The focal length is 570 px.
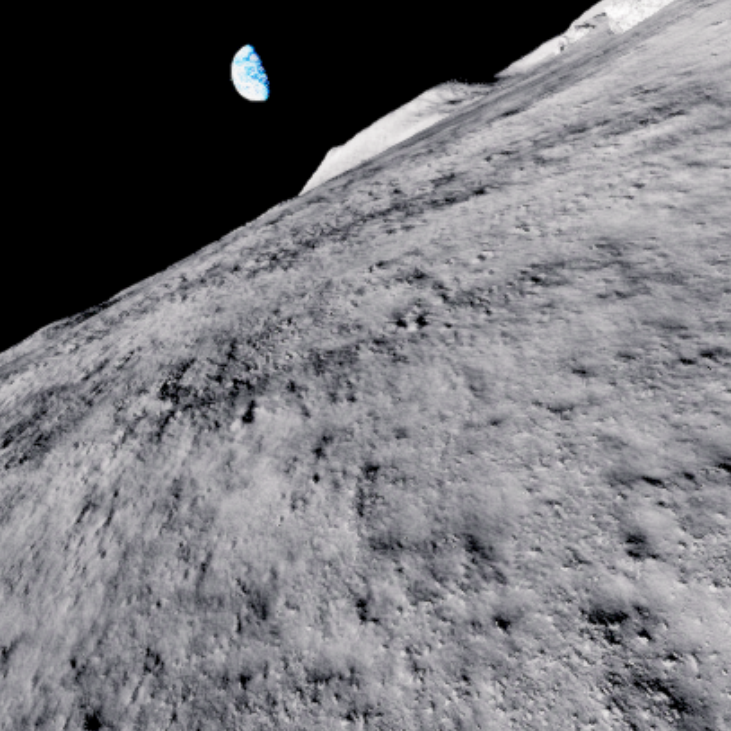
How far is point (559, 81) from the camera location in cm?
4301

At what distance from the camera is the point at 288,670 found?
9.31 meters

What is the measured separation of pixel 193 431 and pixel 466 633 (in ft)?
41.4

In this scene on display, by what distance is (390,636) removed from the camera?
8785 millimetres

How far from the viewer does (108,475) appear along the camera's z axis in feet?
63.3

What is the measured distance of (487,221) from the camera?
21.4 metres

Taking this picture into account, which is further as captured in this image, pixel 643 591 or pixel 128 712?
pixel 128 712

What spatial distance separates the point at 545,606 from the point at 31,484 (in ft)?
65.8

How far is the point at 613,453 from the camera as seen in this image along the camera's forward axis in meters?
9.17

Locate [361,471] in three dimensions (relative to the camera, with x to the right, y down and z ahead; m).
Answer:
(0.01, 2.11, 12.40)

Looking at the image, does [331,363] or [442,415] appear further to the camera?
[331,363]

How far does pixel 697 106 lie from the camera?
63.2 ft

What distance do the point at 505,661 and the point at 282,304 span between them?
2090 centimetres

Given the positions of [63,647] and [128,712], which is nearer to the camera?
[128,712]

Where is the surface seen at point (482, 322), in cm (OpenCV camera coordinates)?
(315, -119, 1498)

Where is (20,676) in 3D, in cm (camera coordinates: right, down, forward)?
(-636, 572, 1272)

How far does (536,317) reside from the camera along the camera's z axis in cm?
1376

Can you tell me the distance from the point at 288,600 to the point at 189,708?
75.0 inches

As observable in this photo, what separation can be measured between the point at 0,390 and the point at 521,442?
201ft

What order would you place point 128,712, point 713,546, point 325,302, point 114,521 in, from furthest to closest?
point 325,302 > point 114,521 > point 128,712 > point 713,546

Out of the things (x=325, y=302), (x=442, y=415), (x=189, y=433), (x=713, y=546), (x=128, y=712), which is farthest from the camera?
(x=325, y=302)

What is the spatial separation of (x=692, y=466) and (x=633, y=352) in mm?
3161

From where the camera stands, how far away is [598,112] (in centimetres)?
2600
